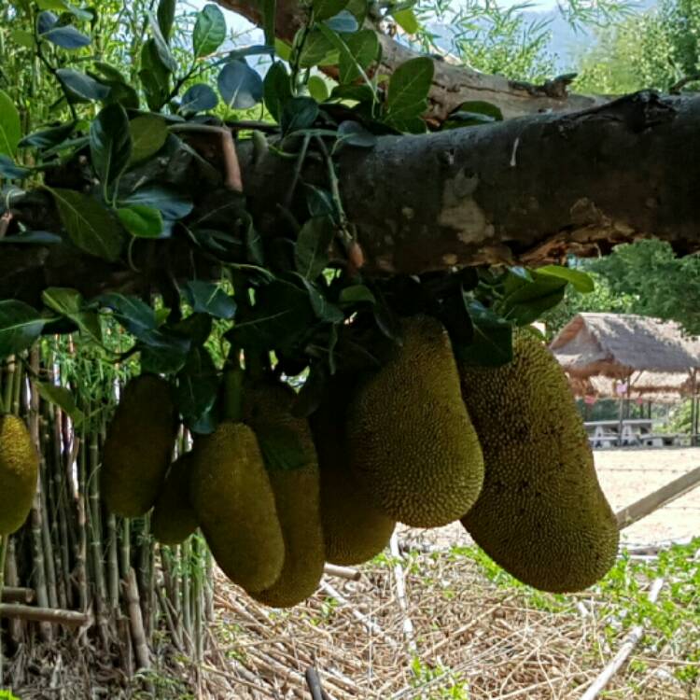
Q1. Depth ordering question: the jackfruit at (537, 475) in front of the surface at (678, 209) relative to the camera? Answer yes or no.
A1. No

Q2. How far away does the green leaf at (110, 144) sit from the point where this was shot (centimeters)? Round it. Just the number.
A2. 224

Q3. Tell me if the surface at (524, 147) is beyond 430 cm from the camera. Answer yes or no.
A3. No

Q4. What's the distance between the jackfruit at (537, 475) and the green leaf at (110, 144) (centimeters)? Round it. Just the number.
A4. 84

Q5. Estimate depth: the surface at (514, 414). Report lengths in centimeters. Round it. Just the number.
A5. 248

